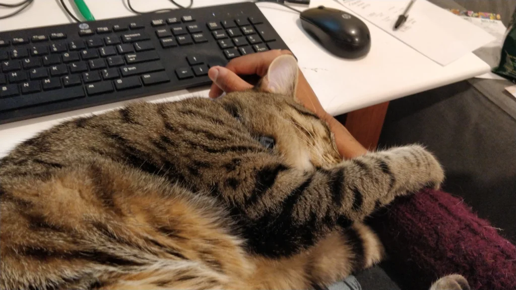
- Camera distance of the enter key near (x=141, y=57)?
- Around 463 millimetres.
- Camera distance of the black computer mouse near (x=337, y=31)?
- Around 518 millimetres.
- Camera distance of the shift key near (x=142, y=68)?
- Around 455 millimetres.
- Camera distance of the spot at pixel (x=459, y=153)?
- Around 635 millimetres.
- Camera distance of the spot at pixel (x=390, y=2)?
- Around 635 millimetres.
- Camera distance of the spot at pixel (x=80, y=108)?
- Around 426 millimetres.
